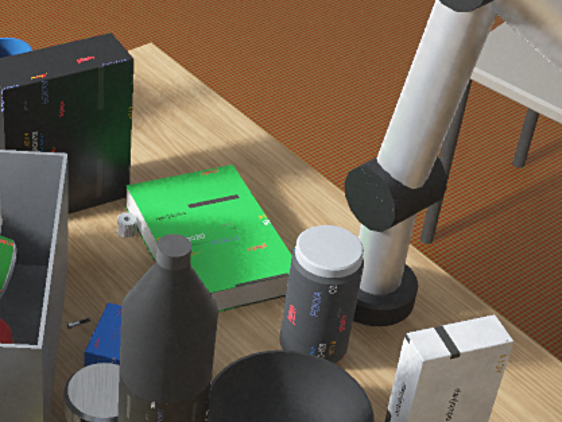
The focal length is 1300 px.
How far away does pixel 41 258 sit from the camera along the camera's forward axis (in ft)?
5.010

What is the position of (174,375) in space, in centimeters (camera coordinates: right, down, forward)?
(-9.6, 14.8, 116.7)

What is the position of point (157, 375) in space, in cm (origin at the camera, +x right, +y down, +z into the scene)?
(-11.2, 14.8, 116.7)

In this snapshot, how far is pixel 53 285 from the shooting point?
51.71 inches

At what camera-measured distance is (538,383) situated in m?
1.478

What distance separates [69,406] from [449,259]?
154.7cm

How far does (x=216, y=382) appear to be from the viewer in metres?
1.350

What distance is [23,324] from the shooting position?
1.457 meters

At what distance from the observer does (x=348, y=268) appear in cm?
136.8

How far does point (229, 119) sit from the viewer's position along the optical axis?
1805mm

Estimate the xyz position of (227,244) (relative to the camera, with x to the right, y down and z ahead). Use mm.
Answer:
(-64, 40, 1550)

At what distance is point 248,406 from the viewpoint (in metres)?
1.386

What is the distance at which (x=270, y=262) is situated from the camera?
60.40 inches
